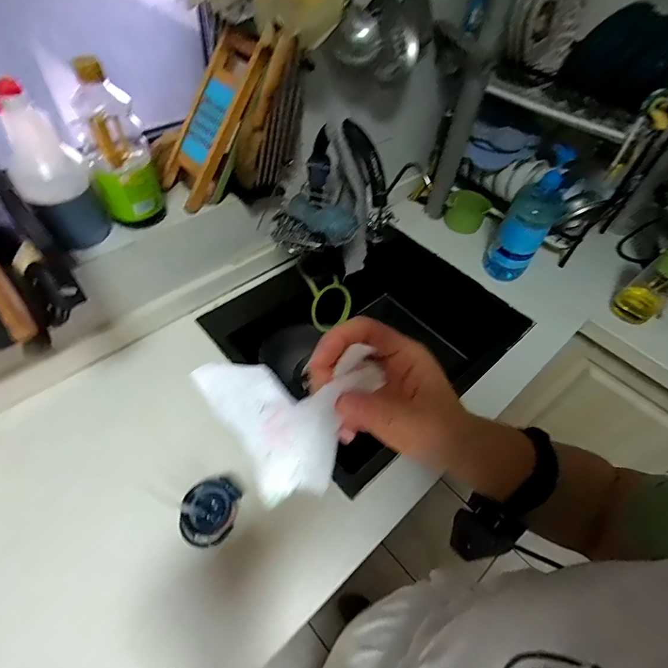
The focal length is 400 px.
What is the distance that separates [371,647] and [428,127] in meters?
0.986

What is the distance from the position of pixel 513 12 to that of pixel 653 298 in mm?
628

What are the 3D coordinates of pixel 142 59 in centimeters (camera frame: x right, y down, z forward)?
(-31.5, -45.1, 64.6)

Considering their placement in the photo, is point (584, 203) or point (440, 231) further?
point (440, 231)

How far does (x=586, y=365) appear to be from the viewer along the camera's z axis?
91.3cm

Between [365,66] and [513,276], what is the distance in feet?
1.727

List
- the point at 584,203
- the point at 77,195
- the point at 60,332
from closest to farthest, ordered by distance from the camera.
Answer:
the point at 77,195 → the point at 60,332 → the point at 584,203

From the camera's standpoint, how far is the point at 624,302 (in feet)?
2.774

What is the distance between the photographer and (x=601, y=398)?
941 millimetres

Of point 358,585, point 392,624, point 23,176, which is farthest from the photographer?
point 358,585

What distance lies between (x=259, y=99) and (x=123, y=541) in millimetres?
658

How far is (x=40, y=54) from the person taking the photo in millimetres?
565

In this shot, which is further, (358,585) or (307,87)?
(358,585)

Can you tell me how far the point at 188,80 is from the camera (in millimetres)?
704

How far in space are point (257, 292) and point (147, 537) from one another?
1.491 ft

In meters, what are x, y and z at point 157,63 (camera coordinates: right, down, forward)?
(-0.298, -0.456, 0.664)

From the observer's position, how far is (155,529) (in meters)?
0.552

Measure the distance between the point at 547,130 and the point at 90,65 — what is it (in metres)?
0.826

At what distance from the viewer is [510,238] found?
2.785 feet

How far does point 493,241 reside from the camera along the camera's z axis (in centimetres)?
87.3

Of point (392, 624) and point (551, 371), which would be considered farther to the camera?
point (551, 371)

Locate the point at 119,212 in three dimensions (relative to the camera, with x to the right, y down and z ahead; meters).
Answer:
(-0.330, -0.187, 0.606)

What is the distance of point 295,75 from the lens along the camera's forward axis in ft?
1.921
